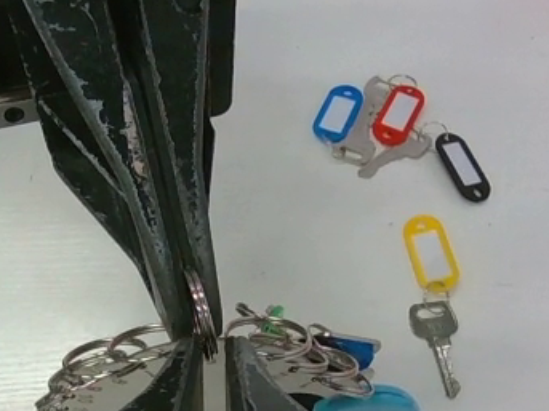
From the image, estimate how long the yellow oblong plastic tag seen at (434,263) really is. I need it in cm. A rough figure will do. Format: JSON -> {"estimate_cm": 5}
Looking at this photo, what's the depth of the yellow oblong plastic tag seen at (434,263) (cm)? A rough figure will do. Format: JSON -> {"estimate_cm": 34}
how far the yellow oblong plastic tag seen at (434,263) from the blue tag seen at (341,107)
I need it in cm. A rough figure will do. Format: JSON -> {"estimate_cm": 12}
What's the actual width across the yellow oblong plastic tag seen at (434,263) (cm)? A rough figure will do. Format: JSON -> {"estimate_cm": 2}
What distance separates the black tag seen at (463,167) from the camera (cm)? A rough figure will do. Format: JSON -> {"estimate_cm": 37}
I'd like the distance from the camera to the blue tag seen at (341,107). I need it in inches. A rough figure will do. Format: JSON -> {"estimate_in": 15}
